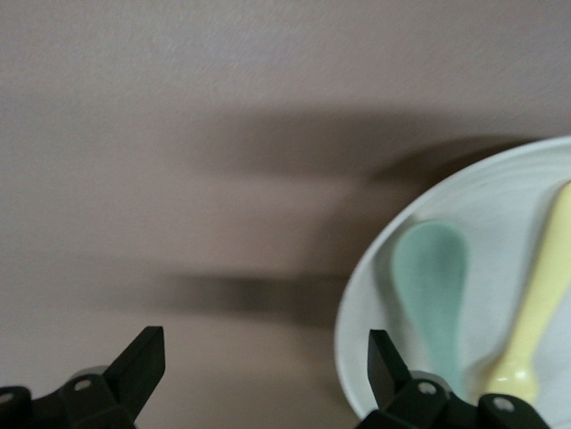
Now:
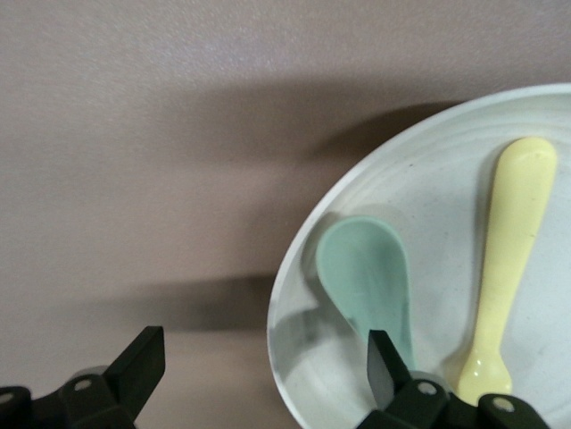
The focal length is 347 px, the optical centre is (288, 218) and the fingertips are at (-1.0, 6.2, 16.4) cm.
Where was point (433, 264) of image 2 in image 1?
[485, 273]
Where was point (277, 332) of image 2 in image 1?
[346, 323]
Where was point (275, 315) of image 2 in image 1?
[347, 307]
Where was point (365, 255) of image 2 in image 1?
[432, 257]
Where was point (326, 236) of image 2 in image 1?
[405, 235]
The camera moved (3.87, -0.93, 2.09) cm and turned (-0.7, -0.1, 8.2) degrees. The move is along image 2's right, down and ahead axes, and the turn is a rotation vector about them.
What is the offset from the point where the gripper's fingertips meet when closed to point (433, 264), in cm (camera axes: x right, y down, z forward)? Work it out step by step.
In image 1: (485, 273)
Lens distortion: small
Without the rotation = (485, 273) rotated by (0.7, 0.1, -8.2) degrees = (491, 240)
Disparity in x = 491 − 433 = 58 px
Pixels from centre = 491 − 288 = 203 px
Depth = (focal length × move right − pixels from centre × move ahead) / disparity = (347 × 3.87 − 203 × 2.09) / 58 = (1342.89 − 424.27) / 58 = 918.62 / 58 = 15.8 cm
Right of the camera = (x − centre x) × depth / focal length = (433 − 288) × 15.8 / 347 = 6.6 cm
Down from the camera = (y − centre y) × depth / focal length = (264 − 218) × 15.8 / 347 = 2.1 cm
Offset = (right, down, depth) − fingertips = (6.6, 2.1, 15.8) − (-1.0, 6.2, 16.4) = (7.6, -4.1, -0.6) cm
Between the fingers? no
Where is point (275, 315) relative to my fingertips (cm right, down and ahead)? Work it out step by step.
In image 1: (347, 307)
Lens distortion: small
Without the rotation = (347, 307) rotated by (0.7, 0.1, -8.2) degrees = (359, 293)
Disparity in x = 359 − 275 = 84 px
Pixels from centre = 359 − 288 = 71 px
Depth = (focal length × move right − pixels from centre × move ahead) / disparity = (347 × 3.87 − 71 × 2.09) / 84 = (1342.89 − 148.39) / 84 = 1194.5 / 84 = 14.2 cm
Right of the camera = (x − centre x) × depth / focal length = (275 − 288) × 14.2 / 347 = -0.5 cm
Down from the camera = (y − centre y) × depth / focal length = (315 − 218) × 14.2 / 347 = 4.0 cm
Offset = (right, down, depth) − fingertips = (-0.5, 4.0, 14.2) − (-1.0, 6.2, 16.4) = (0.5, -2.2, -2.2) cm
Between the fingers? no
